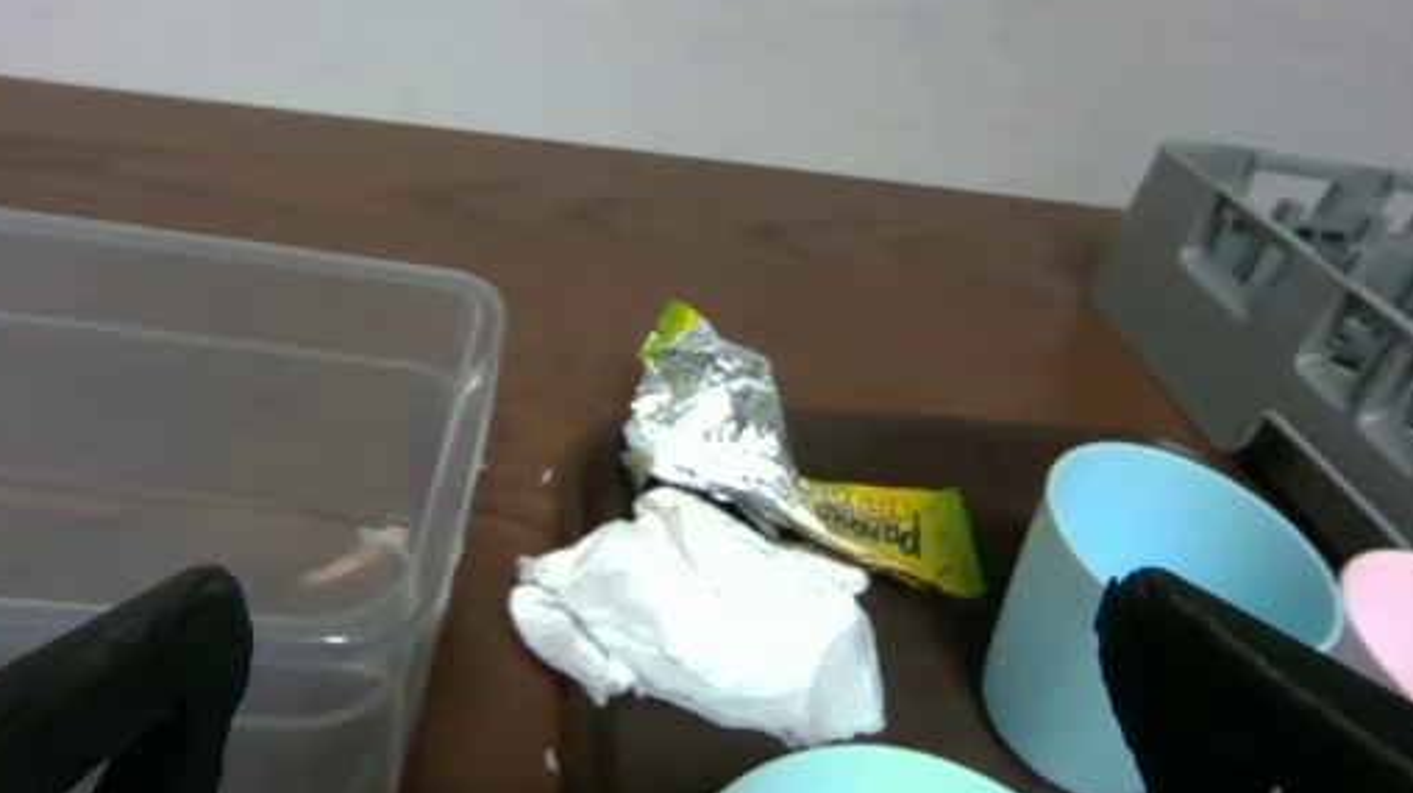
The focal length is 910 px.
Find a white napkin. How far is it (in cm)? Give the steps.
Pixel: (696, 616)
Opposite edges: (518, 570), (875, 647)
Size in the image = √((875 − 518)² + (647 − 570)²) = 365 px
True size ≈ 11.5 cm
Distance = focal length × true size ÷ size in the image = 910 × 11.5 ÷ 365 = 28.7 cm
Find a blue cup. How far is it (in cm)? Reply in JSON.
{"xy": [1141, 507], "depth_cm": 27.5}
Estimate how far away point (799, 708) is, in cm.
26.4
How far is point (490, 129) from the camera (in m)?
0.604
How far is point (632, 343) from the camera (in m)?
0.428
